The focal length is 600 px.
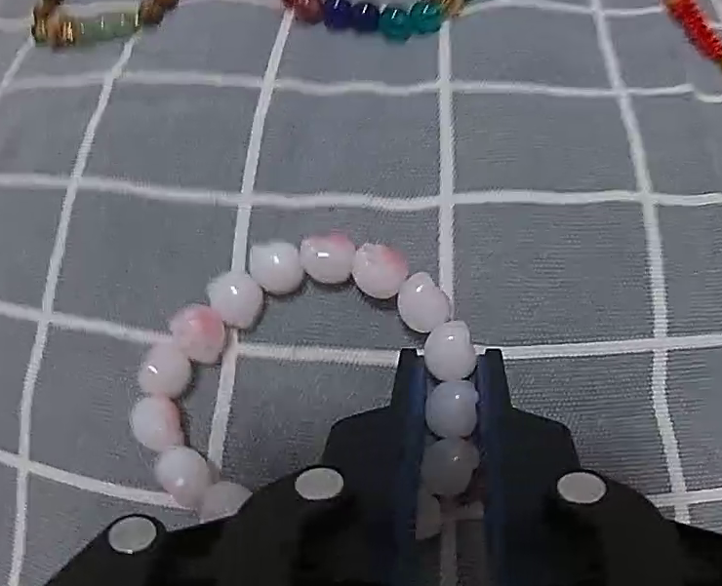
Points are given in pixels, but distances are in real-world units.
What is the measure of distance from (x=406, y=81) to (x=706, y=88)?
0.09m

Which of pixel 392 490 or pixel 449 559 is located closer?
pixel 392 490

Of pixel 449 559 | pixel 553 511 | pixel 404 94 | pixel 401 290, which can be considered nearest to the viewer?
pixel 553 511

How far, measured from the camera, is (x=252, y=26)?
17.1 centimetres

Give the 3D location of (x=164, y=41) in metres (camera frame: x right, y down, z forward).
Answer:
(-0.064, -0.076, 0.170)

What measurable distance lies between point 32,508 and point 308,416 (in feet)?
0.24

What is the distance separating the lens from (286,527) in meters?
0.07

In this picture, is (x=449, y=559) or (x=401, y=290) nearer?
(x=449, y=559)

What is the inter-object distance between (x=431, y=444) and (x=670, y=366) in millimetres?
55

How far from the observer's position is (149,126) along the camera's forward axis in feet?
0.52

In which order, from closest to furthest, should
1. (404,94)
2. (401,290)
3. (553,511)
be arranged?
(553,511) < (401,290) < (404,94)

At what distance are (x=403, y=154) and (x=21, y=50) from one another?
0.15m

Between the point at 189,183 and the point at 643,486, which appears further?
the point at 189,183

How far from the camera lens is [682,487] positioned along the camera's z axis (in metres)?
0.11

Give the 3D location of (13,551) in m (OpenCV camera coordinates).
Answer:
(-0.085, 0.063, 0.117)

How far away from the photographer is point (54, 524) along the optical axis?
0.12m

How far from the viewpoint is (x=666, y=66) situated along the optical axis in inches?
6.03

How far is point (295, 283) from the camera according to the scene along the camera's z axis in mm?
136

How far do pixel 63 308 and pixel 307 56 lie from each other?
0.10 m

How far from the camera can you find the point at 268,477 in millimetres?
120

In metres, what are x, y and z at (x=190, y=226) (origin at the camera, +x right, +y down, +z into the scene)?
(-0.042, -0.015, 0.145)

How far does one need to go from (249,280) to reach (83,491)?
6.3 cm

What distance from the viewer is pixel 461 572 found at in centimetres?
10.7
